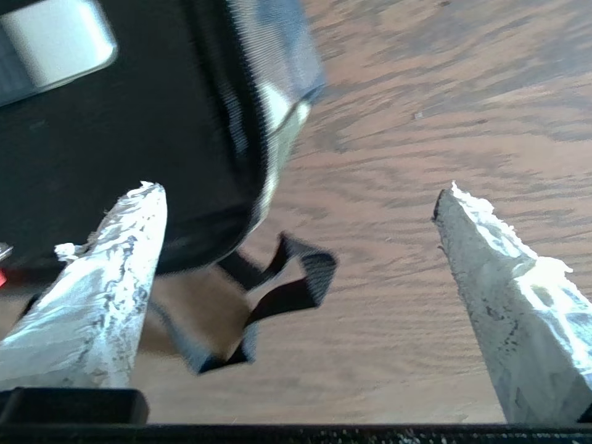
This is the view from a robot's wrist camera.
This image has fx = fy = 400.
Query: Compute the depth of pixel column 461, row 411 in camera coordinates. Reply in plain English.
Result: Depth: 16.9 in.
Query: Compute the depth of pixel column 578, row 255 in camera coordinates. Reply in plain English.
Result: Depth: 13.5 in.
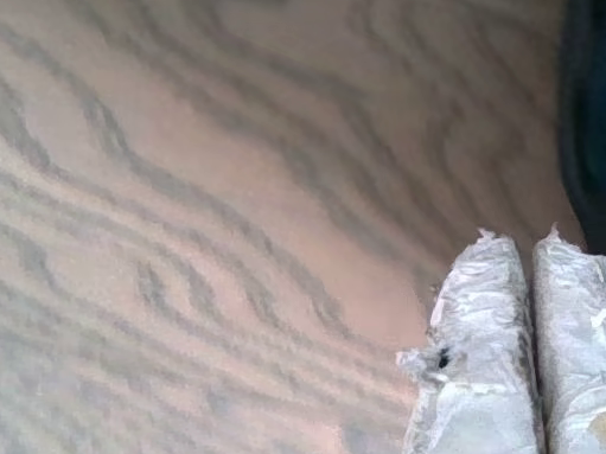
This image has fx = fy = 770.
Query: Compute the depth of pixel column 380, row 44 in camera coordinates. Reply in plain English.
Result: Depth: 8.5 in.
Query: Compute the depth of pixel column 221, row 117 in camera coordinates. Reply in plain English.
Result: Depth: 9.1 in.
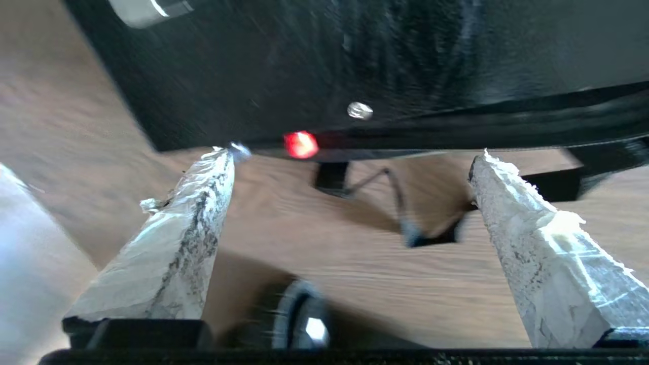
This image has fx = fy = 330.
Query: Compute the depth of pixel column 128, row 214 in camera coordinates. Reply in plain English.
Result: Depth: 19.5 in.
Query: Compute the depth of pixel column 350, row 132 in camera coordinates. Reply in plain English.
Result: Depth: 7.1 in.
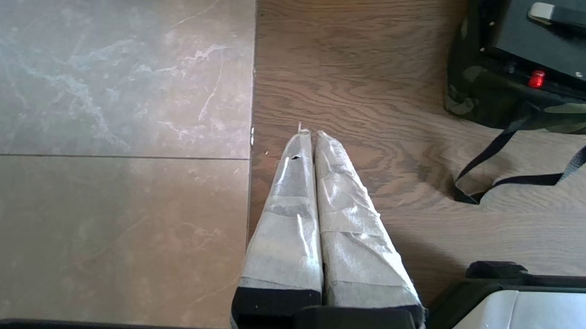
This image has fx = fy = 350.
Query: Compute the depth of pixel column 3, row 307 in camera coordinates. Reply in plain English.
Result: Depth: 23.8 in.
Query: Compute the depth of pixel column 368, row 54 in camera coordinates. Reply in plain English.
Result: Depth: 27.2 in.
